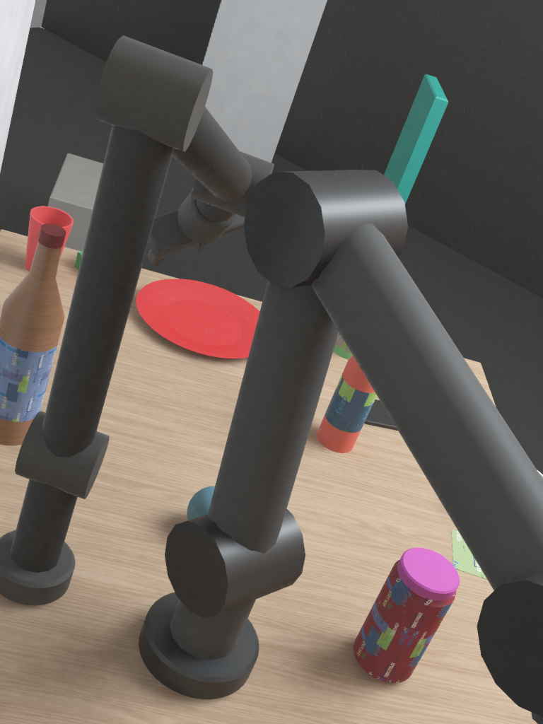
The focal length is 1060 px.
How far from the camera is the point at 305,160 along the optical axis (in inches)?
204.43

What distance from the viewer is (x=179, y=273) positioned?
3.894 metres

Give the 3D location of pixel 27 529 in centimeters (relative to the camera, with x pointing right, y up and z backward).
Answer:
(-26.1, -18.0, -113.7)

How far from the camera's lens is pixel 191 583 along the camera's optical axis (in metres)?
1.084

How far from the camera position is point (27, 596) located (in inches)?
45.54

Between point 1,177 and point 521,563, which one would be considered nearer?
point 521,563

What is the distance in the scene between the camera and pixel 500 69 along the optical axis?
4.586m

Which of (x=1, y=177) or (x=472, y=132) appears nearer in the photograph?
(x=1, y=177)

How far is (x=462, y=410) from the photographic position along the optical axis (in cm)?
82.7

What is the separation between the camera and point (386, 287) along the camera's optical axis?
0.879 metres

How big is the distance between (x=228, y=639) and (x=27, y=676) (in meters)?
0.210

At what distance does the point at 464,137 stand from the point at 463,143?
0.093ft

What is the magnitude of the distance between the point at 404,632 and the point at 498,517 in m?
0.447

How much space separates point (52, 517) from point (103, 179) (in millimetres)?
400

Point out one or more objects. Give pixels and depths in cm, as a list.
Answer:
- jar (406, 615): 118.6 cm
- bottle (30, 338): 129.4 cm

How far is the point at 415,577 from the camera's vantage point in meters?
1.174

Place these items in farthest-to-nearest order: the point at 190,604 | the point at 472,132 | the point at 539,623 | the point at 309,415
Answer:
the point at 472,132
the point at 190,604
the point at 309,415
the point at 539,623

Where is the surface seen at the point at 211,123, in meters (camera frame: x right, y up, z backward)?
(-0.055, 0.217, -0.965)
